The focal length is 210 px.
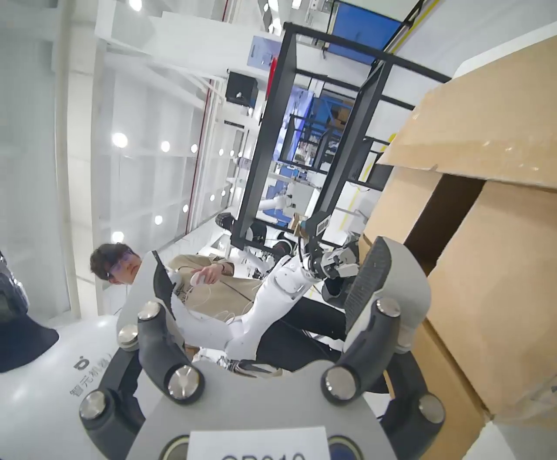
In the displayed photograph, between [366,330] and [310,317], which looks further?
[310,317]

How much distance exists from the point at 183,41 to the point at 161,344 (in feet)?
15.21

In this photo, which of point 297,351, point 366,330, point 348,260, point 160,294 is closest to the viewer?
point 366,330

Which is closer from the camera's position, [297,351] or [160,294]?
[160,294]

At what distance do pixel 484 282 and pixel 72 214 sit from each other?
4726mm

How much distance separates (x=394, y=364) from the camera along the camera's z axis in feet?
0.26

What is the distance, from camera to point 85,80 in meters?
2.73

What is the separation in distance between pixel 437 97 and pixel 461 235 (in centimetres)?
20.0

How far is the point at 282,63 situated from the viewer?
0.69 m

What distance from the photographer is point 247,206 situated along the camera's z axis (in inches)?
34.18

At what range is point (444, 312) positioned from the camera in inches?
6.37

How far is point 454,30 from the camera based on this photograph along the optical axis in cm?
148.8

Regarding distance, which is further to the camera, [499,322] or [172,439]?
[499,322]

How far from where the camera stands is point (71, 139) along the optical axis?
2984 millimetres

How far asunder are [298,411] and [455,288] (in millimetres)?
177

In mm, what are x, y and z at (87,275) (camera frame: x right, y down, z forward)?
(-3334, 837, 3690)

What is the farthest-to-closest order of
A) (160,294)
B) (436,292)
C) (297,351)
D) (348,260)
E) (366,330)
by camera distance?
(297,351) > (348,260) > (436,292) > (160,294) > (366,330)

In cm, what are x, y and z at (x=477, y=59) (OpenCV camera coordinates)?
(45.1, -37.2, 40.1)

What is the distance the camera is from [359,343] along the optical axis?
0.07m

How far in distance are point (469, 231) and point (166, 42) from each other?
15.535ft

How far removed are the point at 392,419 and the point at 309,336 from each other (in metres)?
0.98

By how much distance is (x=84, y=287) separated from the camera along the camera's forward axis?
3.71m

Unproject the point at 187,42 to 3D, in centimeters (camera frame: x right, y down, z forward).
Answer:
(-137.9, -303.4, 322.3)
